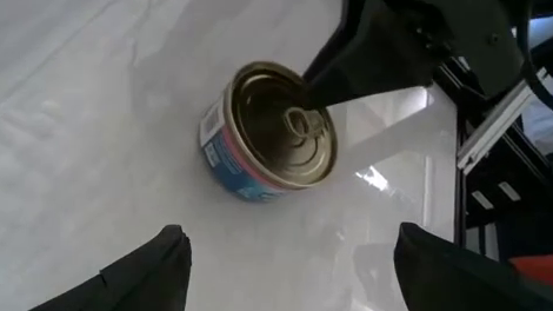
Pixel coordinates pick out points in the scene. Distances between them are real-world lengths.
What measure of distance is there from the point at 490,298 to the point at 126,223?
17.1 cm

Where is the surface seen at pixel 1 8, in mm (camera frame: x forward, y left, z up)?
(197, 146, 78)

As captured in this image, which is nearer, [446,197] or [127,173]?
[127,173]

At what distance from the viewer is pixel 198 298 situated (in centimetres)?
20.0

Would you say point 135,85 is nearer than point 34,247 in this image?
No

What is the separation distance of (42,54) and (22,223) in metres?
0.094

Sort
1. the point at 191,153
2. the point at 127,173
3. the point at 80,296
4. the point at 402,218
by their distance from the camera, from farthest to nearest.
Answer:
the point at 402,218, the point at 191,153, the point at 127,173, the point at 80,296

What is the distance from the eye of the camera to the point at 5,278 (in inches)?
5.93

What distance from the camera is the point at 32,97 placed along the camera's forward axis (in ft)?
0.618

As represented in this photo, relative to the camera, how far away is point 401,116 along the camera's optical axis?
1.398 ft

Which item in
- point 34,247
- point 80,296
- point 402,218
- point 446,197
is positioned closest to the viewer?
point 80,296

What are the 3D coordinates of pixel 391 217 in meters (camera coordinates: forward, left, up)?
(0.340, -0.101, -0.055)

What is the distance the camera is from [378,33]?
0.719ft

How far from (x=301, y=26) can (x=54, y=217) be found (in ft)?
0.927

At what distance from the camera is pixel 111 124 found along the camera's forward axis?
210 mm

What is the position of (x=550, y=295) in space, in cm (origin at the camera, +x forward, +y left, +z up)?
(6.6, -4.7, -2.4)

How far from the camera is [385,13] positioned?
0.213 m

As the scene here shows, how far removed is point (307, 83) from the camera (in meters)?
0.265

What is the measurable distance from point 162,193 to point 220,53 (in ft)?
0.411

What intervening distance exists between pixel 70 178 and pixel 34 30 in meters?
0.087

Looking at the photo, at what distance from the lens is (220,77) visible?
278mm

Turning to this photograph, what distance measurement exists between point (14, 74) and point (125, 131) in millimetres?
60

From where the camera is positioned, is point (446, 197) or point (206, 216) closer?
point (206, 216)
